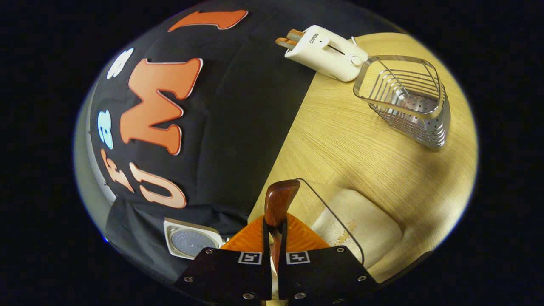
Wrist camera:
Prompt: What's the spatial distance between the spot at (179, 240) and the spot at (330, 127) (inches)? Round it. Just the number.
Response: 25

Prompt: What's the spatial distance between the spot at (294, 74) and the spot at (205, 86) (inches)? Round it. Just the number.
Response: 12

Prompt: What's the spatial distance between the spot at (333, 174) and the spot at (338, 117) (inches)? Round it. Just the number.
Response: 6

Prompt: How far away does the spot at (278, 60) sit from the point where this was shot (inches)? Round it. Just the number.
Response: 13

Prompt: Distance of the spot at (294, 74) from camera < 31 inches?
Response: yes

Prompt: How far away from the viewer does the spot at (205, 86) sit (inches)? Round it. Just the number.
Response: 12

